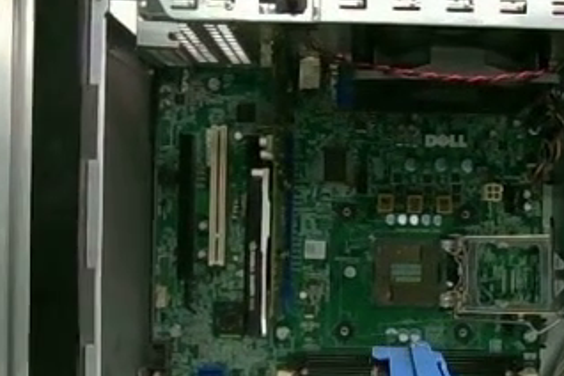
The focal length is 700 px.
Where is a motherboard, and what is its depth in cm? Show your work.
Pixel: (332, 227)
Edge pixels: (155, 256), (554, 262)
Span in the image = √((554 - 155)² + (262 - 256)²) = 399 px
Real span ≈ 24.7 cm
Distance from the camera = focal length · real span / span in the image = 700 · 24.7 / 399 = 43.3 cm
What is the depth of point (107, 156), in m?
0.35
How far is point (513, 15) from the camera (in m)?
0.29
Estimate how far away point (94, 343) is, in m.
0.29
